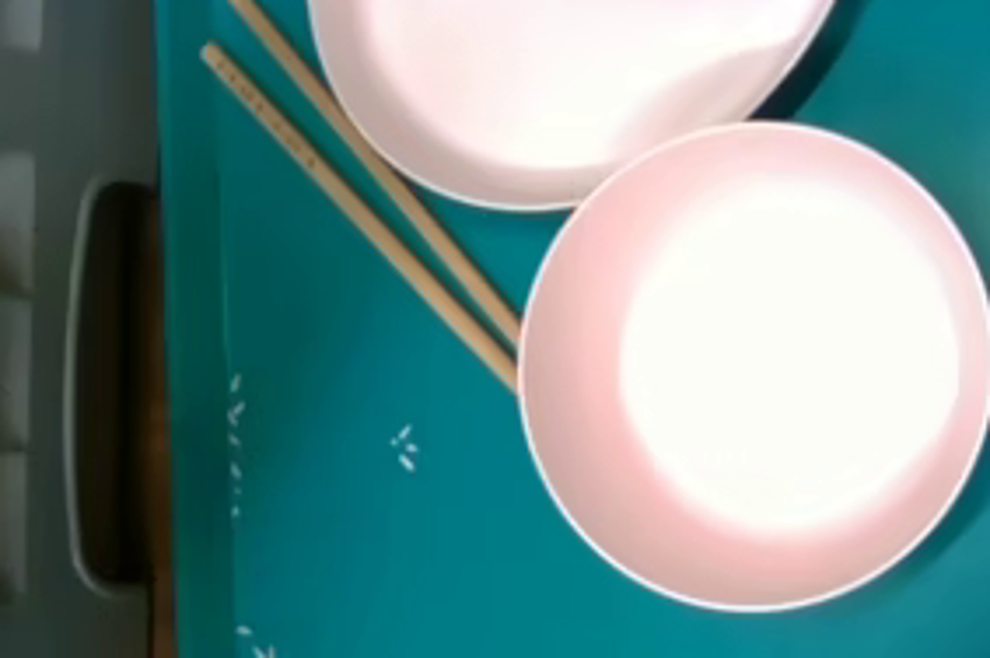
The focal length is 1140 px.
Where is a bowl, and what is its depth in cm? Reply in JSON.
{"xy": [757, 341], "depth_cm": 31.9}
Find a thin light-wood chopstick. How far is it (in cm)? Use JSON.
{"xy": [218, 61], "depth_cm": 41.7}
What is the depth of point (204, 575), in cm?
41.0
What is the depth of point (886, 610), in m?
0.306
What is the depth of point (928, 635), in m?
0.301
